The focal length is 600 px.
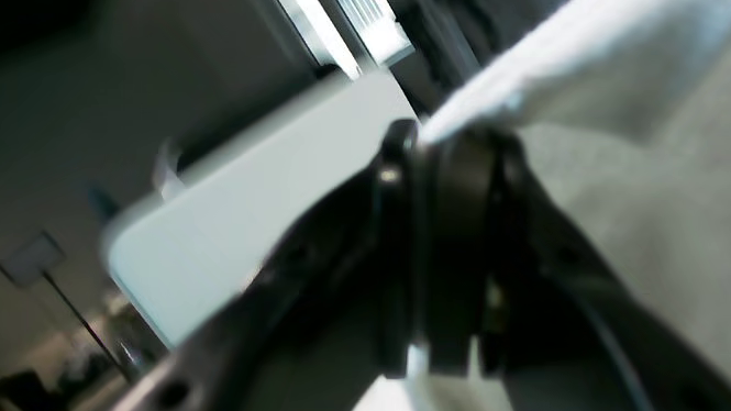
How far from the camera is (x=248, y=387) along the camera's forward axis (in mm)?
65

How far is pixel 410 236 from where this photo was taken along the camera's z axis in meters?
0.097

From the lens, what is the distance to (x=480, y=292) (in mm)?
95

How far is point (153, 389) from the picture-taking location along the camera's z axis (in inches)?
2.63

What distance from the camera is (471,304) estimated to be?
9.6 cm

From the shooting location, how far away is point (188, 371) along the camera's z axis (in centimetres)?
6.8

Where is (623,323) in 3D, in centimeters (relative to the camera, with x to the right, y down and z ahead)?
(3.1, 1.4, 6.8)

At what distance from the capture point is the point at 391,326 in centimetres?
10.0

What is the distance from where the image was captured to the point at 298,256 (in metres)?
0.087

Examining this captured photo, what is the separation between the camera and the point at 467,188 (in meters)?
0.093
